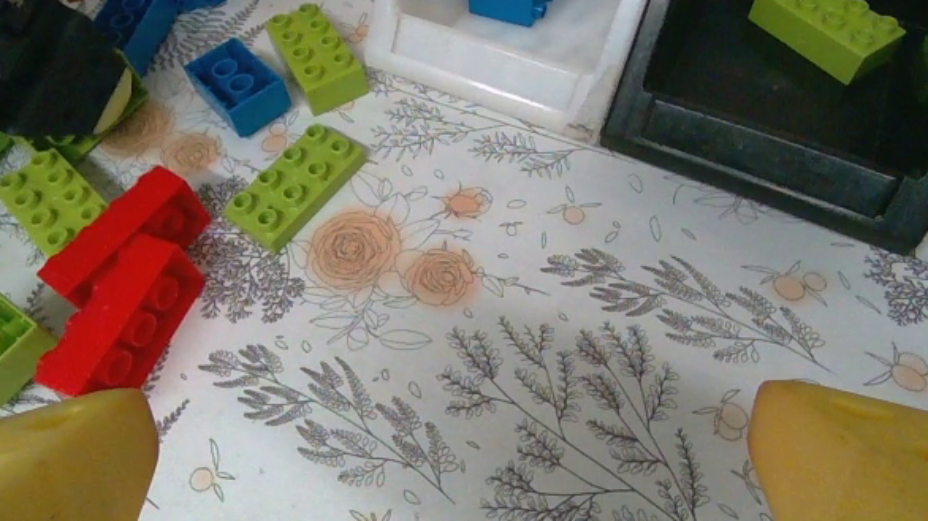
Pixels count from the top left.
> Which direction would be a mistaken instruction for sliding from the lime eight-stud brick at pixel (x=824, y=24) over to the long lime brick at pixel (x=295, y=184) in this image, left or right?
Right
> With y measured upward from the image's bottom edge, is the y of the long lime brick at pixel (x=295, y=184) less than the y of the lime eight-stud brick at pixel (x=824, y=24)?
Yes
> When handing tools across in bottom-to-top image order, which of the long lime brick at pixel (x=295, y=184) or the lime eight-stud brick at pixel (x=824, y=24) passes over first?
The long lime brick
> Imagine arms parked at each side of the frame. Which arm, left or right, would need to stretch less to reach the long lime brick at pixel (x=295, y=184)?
Left
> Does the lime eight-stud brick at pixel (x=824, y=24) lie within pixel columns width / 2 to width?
Yes
